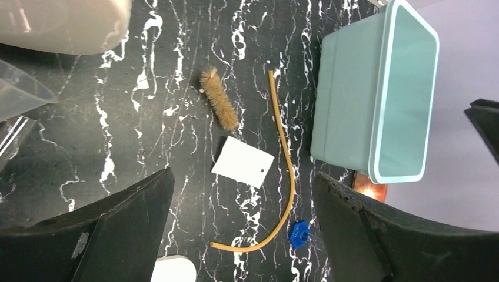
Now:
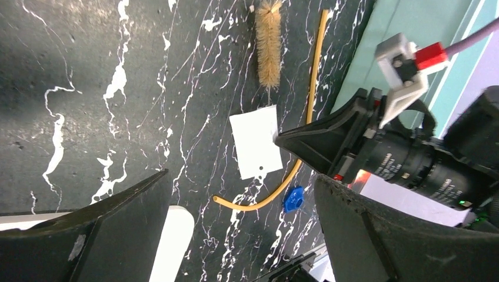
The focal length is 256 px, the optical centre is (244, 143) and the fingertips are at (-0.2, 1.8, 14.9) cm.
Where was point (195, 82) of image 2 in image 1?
[168, 154]
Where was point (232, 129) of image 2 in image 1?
[213, 179]
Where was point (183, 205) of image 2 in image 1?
[183, 254]
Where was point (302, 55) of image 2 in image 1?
[261, 109]
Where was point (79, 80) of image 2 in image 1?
[81, 173]
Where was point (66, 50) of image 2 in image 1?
[70, 157]
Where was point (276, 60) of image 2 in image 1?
[231, 110]
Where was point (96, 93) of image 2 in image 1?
[94, 179]
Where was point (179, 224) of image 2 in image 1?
[181, 271]
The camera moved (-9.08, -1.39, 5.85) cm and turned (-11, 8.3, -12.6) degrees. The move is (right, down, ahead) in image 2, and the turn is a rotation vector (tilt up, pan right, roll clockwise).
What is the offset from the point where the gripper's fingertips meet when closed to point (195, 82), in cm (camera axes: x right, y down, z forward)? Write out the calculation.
In image 1: (168, 154)
Lens distortion: small
With the camera's turn undone = (168, 154) rotated by (11, -8.3, 12.6) degrees = (129, 82)
Parallax in x = 129 − 195 = -66 px
Pixels from centre = 129 − 244 = -115 px
Depth = (focal length × move right − pixels from centre × move ahead) ÷ parallax = (256 × (-9.08) − (-115) × 5.85) ÷ (-66) = (-2324.48 − (-672.75)) ÷ (-66) = -1651.73 ÷ (-66) = 25.0 cm
Right of the camera = (x − centre x) × depth ÷ focal length = (195 − 244) × 25.0 ÷ 256 = -4.8 cm
Down from the camera = (y − centre y) × depth ÷ focal length = (82 − 143) × 25.0 ÷ 256 = -6.0 cm
Offset = (right, down, depth) − fingertips = (-4.8, -6.0, 25.0) − (-0.2, 1.8, 14.9) = (-4.6, -7.8, 10.1) cm
Would the fingertips close on that exact spot? no
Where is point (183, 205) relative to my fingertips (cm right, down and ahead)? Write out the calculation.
In image 1: (183, 254)
Lens distortion: small
With the camera's turn undone = (183, 254) rotated by (11, -8.3, 12.6) degrees = (129, 184)
Parallax in x = 129 − 183 = -54 px
Pixels from centre = 129 − 244 = -115 px
Depth = (focal length × move right − pixels from centre × move ahead) ÷ parallax = (256 × (-9.08) − (-115) × 5.85) ÷ (-54) = (-2324.48 − (-672.75)) ÷ (-54) = -1651.73 ÷ (-54) = 30.6 cm
Right of the camera = (x − centre x) × depth ÷ focal length = (183 − 244) × 30.6 ÷ 256 = -7.3 cm
Down from the camera = (y − centre y) × depth ÷ focal length = (205 − 143) × 30.6 ÷ 256 = 7.4 cm
Offset = (right, down, depth) − fingertips = (-7.3, 7.4, 30.6) − (-0.2, 1.8, 14.9) = (-7.1, 5.6, 15.7) cm
Would the fingertips close on that exact spot? no
